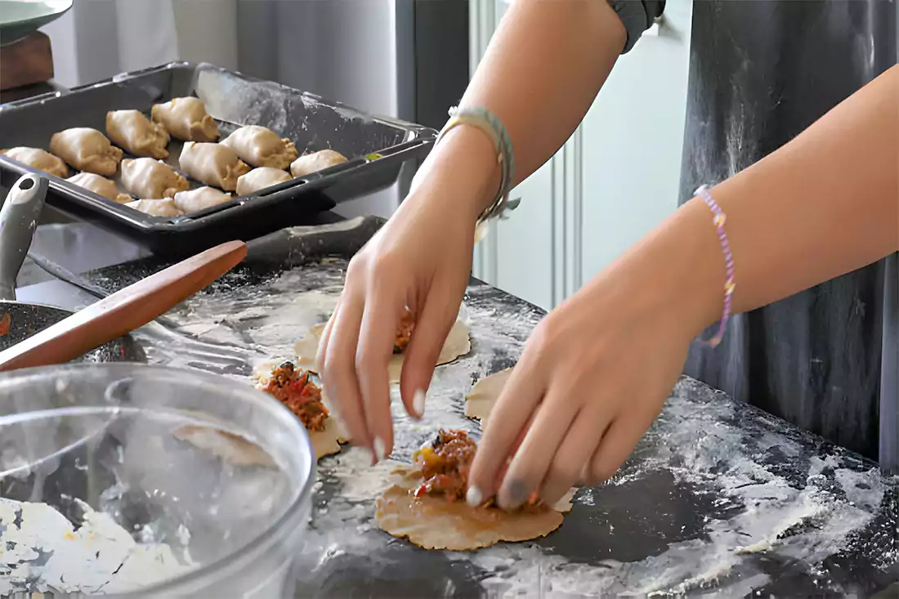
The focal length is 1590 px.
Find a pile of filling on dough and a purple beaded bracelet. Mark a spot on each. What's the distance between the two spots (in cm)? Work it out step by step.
Pile of filling on dough: pixel (451, 467), depth ≈ 90.4 cm
Purple beaded bracelet: pixel (728, 261), depth ≈ 76.6 cm
Gap across the image ≈ 17.5 cm
Depth gap = 90.4 - 76.6 = 13.8 cm
Total distance = √(gap across the image² + depth gap²) = √(17.5² + 13.8²) = 22.3 cm
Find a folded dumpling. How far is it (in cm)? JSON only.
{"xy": [261, 148], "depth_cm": 136.2}
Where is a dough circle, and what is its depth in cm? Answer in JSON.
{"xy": [395, 365], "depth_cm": 106.1}
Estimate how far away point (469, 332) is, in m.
1.07
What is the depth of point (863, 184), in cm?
76.0
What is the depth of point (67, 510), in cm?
75.5
